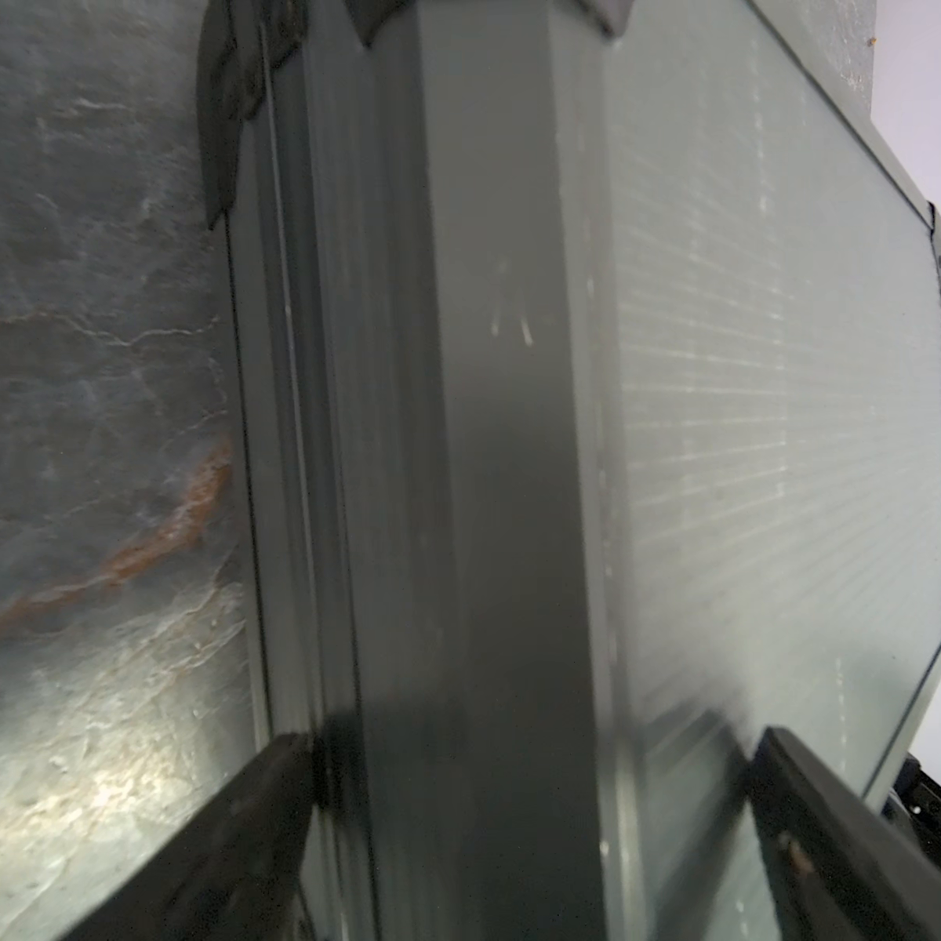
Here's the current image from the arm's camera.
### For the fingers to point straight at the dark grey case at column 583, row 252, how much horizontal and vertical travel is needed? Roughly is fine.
right by 0 inches / up by 3 inches

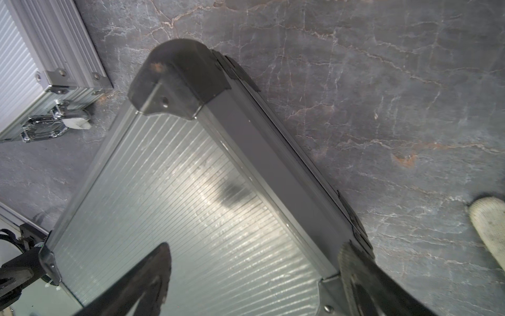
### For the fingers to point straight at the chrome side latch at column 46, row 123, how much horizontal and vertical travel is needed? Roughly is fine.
left by 12 inches / up by 0 inches

